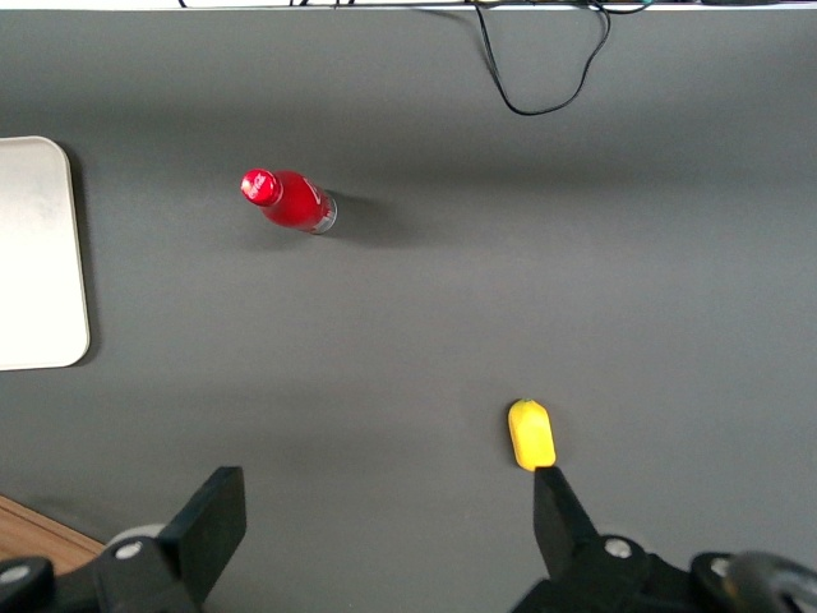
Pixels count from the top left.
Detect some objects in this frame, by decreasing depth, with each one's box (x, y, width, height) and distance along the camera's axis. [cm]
yellow plastic object: [508, 400, 49, 71]; 58.1 cm
red bottle: [241, 169, 96, 65]; 43.6 cm

